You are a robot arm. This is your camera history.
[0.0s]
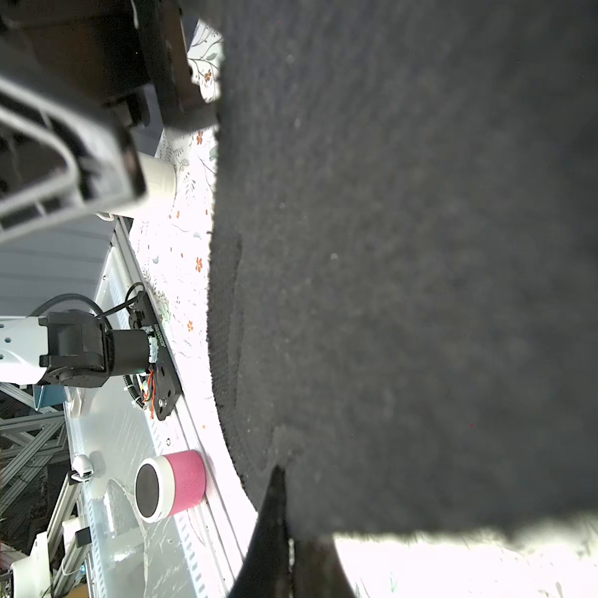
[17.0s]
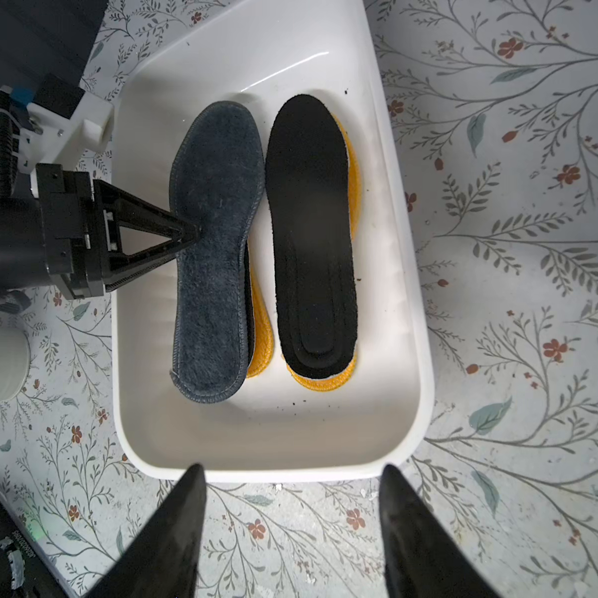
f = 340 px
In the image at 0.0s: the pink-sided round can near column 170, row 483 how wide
0.084 meters
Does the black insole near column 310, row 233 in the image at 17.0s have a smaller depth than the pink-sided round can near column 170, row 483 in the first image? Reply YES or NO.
YES
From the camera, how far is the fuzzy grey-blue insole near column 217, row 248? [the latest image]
0.300 meters
